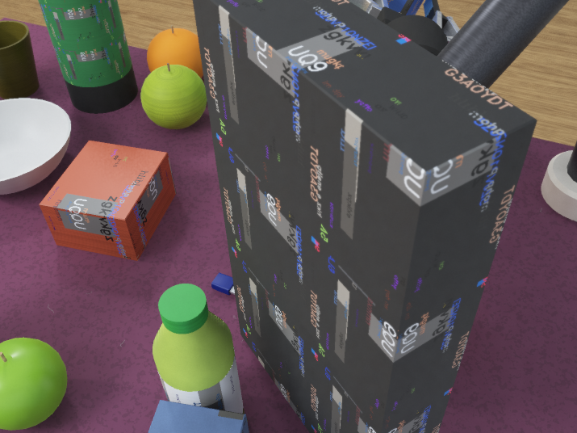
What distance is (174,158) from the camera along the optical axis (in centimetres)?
73.1

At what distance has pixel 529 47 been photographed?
2.64 m

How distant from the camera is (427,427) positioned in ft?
1.30

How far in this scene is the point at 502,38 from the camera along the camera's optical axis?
481 millimetres

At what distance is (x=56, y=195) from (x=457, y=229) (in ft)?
1.50

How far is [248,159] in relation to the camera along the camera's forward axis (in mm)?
356

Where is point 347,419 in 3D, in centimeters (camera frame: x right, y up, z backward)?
(3.7, -12.9, -39.5)

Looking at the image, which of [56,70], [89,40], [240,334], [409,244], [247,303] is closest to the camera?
[409,244]

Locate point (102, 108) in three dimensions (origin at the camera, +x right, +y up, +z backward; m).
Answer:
(-0.238, 0.138, -0.794)

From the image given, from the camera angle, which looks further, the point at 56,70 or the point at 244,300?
the point at 56,70

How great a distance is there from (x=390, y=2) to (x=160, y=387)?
0.51 metres

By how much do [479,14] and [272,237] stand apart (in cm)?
26.2

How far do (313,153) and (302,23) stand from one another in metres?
0.06

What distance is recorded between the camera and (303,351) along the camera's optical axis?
0.41 metres

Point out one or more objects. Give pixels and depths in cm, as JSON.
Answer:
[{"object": "bowl", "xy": [12, 145], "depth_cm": 74.6}, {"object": "bottle", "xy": [195, 352], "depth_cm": 39.8}, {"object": "cup", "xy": [8, 61], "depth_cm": 78.0}, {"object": "box", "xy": [110, 199], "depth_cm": 59.7}]

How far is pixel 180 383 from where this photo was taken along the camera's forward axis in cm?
40.8

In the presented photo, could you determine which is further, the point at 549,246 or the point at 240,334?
the point at 549,246

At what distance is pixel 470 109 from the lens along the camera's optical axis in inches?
9.43
